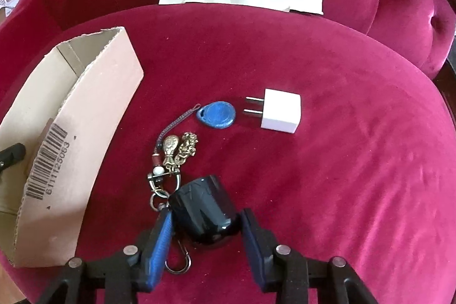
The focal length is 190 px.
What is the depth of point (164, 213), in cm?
11.2
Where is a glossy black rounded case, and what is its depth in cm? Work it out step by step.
Pixel: (204, 209)
Edge pixels: (188, 182), (217, 242)
Span in the image = sqrt((217 - 188)^2 + (242 - 182)^2) = 67 px
Actual span: about 3.9 cm
Depth = focal length * actual span / span in the image = 190 * 3.9 / 67 = 11.1 cm
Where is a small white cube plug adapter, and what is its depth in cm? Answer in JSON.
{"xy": [281, 115], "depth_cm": 13.5}
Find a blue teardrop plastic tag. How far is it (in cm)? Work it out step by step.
Pixel: (217, 115)
Edge pixels: (196, 115), (236, 115)
Span in the image = 236 - 196 = 40 px
Actual span: about 3.5 cm
Depth = focal length * actual span / span in the image = 190 * 3.5 / 40 = 16.6 cm
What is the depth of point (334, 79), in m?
0.169
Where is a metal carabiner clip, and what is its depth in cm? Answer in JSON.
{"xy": [177, 263], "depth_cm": 12.9}
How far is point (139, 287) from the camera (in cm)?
6.2
